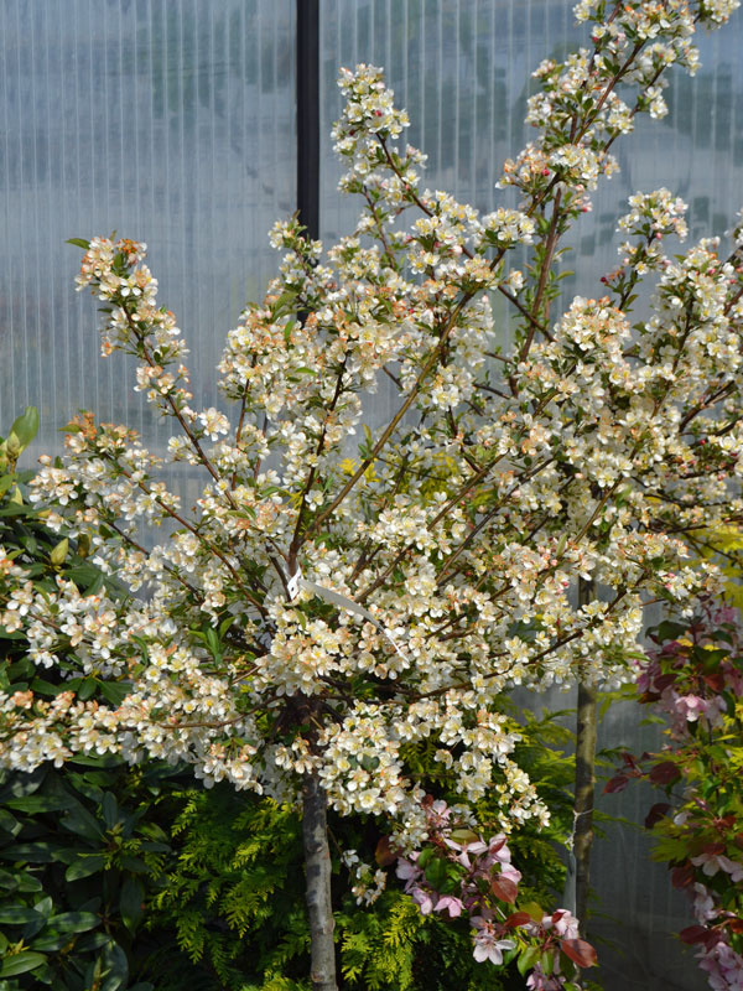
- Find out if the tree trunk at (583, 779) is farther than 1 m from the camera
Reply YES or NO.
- YES.
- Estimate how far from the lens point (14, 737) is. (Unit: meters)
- 1.8 m.
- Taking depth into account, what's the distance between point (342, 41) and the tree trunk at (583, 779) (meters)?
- 1.5 m.
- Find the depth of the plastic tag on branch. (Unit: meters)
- 1.8 m.
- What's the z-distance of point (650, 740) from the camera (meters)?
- 2.8 m.
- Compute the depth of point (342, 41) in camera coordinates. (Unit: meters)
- 2.9 m.
